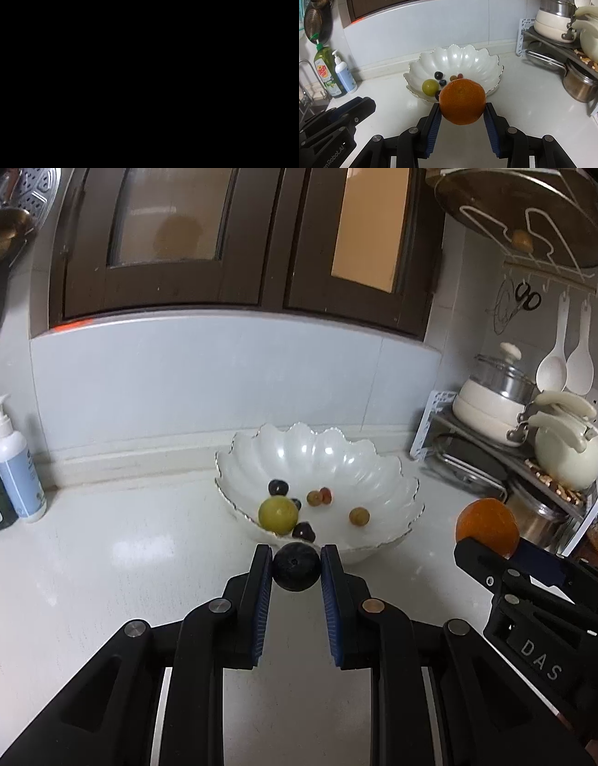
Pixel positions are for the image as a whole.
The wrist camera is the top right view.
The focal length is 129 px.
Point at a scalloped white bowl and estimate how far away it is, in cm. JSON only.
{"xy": [470, 57], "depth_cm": 45.7}
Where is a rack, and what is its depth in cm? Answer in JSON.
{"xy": [564, 51], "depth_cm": 28.7}
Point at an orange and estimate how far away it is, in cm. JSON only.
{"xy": [462, 102], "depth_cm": 10.5}
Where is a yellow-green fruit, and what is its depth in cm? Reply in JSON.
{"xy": [430, 87], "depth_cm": 32.7}
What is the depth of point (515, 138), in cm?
6.7
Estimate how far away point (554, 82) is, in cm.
36.8
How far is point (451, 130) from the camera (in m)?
0.270
